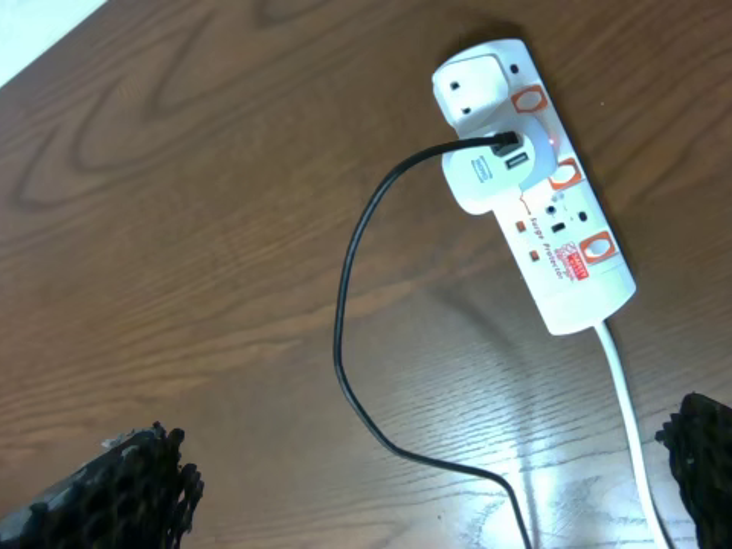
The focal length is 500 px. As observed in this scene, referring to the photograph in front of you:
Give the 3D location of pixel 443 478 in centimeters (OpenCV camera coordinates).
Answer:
(6.5, 17.0, 41.0)

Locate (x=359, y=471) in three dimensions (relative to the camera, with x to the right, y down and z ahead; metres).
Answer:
(-0.005, 0.174, 0.438)

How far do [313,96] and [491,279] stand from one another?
0.668 ft

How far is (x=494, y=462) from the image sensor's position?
1.283 feet

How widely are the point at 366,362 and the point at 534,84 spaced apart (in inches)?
9.82

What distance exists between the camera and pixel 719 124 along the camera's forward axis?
30.5 cm

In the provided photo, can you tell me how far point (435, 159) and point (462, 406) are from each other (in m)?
0.196

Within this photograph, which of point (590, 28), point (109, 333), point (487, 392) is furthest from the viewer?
point (109, 333)

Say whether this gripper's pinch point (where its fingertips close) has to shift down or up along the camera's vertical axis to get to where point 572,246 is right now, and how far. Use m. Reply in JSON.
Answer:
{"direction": "up", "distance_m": 0.053}

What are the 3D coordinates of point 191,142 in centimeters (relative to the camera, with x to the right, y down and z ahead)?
(-15.3, -11.7, 44.9)

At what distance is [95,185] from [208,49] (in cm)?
17.7

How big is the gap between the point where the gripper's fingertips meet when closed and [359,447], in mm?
360

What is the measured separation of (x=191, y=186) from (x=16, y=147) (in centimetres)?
21.5

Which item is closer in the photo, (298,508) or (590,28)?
(590,28)

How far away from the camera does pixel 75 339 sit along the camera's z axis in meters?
0.537

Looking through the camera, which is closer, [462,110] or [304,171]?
[462,110]

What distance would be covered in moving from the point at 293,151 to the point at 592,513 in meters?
0.373

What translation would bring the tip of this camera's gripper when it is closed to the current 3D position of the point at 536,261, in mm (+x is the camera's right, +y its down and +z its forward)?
(110, -43, 239)

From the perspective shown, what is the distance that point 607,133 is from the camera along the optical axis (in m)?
0.329

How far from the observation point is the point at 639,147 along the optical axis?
32.3 cm

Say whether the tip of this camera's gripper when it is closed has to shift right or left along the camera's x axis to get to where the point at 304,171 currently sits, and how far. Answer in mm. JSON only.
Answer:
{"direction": "left", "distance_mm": 57}

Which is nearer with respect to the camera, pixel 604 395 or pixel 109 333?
pixel 604 395

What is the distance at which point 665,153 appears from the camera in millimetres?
318

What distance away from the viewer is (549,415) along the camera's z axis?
0.369 metres

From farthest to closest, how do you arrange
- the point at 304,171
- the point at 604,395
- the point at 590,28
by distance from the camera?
the point at 304,171 → the point at 604,395 → the point at 590,28

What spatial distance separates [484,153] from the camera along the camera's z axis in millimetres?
301

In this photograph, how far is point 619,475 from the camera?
1.170 feet
